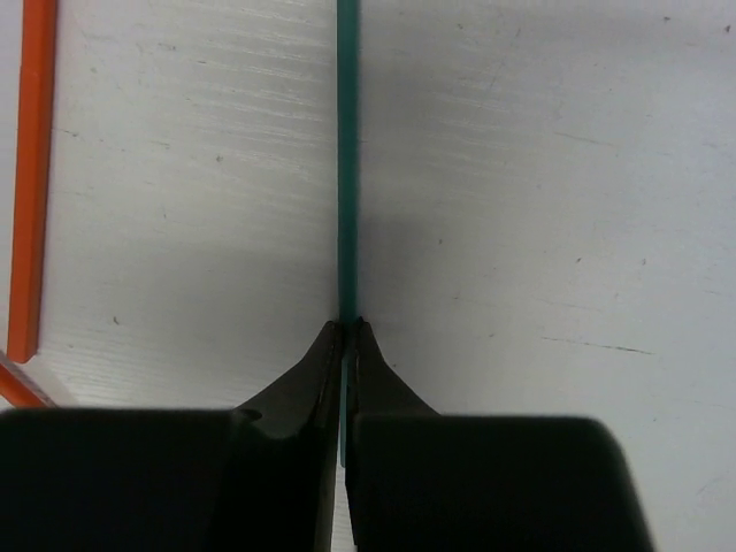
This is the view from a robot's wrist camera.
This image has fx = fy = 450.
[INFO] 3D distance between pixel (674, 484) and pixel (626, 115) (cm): 16.1
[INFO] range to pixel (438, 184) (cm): 12.1
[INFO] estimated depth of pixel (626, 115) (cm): 10.9
